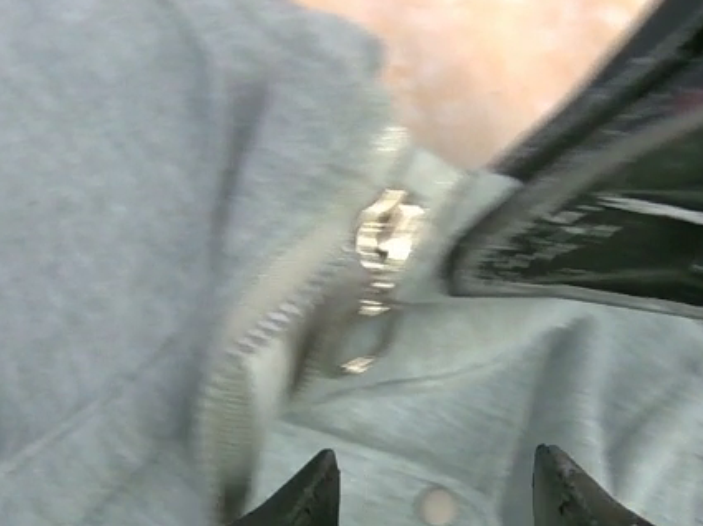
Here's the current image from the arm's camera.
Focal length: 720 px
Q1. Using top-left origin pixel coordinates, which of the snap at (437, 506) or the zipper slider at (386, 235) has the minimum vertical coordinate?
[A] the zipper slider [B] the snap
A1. [A]

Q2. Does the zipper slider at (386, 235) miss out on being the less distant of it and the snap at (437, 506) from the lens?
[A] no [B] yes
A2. [A]

